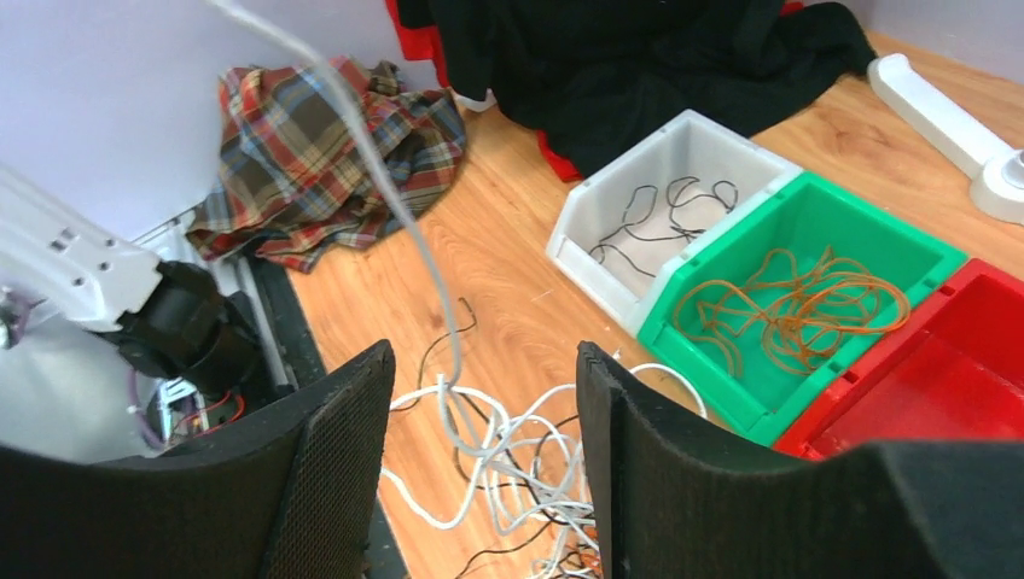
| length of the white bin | 0.184 meters. |
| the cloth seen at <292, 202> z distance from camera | 0.564 meters. |
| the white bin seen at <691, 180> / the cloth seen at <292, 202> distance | 0.418 meters. |
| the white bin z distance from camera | 0.507 meters. |
